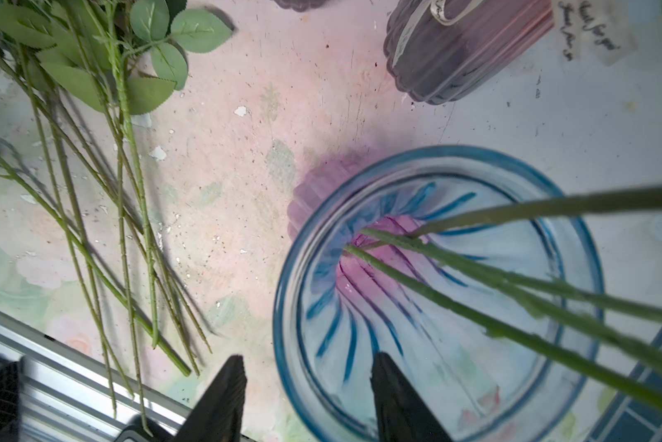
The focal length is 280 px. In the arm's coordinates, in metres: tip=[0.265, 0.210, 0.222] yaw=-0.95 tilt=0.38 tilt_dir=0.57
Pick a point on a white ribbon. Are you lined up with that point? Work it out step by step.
White ribbon: at (591, 20)
Where the gripper would land: (301, 369)
Gap right in the picture: about 0.126 m
Gap up in the picture: about 0.124 m
Picture right, in the arm's axes = (cos(yaw), sin(yaw)) = (cos(-0.95), sin(-0.95)) = (0.582, -0.813)
Picture up, in the arm's axes = (-sin(yaw), cos(yaw)) = (0.813, 0.582)
Move = gap right * picture right + gap up * picture up = 0.126 * (0.582, -0.813) + 0.124 * (0.813, 0.582) = (0.174, -0.030) m
Goal = tip + move = (0.265, 0.210) + (0.174, -0.030) = (0.439, 0.180) m
Length of the move = sqrt(0.174^2 + (-0.030)^2) = 0.177 m
Lined up (within 0.02 m)? 0.177 >= 0.02, so no
